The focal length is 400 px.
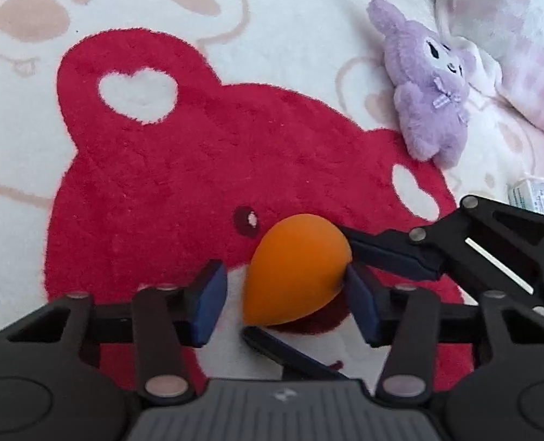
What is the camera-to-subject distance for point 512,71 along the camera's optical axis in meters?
0.30

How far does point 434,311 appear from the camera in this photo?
0.09m

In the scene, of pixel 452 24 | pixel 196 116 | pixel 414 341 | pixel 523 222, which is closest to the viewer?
pixel 414 341

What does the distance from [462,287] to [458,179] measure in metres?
0.14

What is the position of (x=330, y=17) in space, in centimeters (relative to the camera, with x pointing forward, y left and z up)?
(25.3, -4.0, 13.9)

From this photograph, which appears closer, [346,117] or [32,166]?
[32,166]

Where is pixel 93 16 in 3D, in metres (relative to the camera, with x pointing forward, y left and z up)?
(0.179, 0.096, 0.105)

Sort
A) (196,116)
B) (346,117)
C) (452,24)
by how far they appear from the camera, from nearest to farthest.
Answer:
(196,116)
(346,117)
(452,24)

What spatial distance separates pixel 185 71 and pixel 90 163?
0.231ft

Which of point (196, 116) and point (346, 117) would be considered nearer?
point (196, 116)

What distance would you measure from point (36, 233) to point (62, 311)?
0.229 ft

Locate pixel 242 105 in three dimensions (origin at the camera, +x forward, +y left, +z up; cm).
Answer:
(20.1, 1.5, 5.9)

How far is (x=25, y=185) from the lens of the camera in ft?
0.47

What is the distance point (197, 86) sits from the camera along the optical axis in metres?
0.19

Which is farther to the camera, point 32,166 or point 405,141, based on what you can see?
point 405,141

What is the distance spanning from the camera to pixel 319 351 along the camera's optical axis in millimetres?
175

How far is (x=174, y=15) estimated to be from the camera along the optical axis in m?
0.20

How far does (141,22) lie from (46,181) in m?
0.10

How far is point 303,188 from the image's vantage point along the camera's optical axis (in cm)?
20.1

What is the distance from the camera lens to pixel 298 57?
0.23 metres

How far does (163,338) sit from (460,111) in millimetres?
235

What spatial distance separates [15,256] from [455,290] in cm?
23.1

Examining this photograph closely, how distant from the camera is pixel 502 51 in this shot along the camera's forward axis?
0.29 meters
